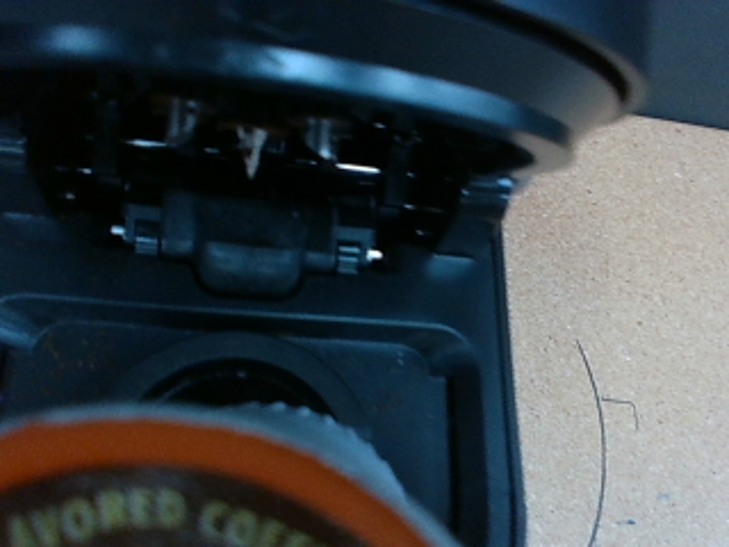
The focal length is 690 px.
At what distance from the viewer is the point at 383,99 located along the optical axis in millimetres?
65

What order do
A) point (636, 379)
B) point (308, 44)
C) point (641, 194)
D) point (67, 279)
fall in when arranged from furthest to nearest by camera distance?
point (641, 194)
point (636, 379)
point (67, 279)
point (308, 44)

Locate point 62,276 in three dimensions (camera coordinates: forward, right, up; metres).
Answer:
(0.144, -0.064, -0.001)

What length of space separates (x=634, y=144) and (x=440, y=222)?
0.430m

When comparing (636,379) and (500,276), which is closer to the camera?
(500,276)

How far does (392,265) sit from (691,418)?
37.3 cm

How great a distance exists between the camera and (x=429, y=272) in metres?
0.161

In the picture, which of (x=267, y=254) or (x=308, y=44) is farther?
(x=267, y=254)

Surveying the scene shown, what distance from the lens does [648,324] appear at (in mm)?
480

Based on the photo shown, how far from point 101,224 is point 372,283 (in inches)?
2.35

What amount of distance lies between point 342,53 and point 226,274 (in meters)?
0.093

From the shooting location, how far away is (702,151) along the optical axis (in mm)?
550

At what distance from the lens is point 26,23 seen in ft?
0.197

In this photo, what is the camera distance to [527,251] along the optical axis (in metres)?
0.484

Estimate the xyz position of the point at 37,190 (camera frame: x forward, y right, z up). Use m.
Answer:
(0.141, -0.068, 0.017)

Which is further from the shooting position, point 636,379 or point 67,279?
point 636,379

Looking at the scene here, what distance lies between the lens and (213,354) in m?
0.145

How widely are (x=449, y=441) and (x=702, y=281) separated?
1.348 ft

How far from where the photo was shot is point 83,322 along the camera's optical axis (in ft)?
0.487

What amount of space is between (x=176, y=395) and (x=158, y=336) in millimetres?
13

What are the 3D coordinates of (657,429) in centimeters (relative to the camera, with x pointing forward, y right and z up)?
(45.1, 18.1, -10.1)

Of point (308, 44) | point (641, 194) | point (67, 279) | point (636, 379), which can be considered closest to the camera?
point (308, 44)

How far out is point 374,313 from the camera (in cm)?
15.5
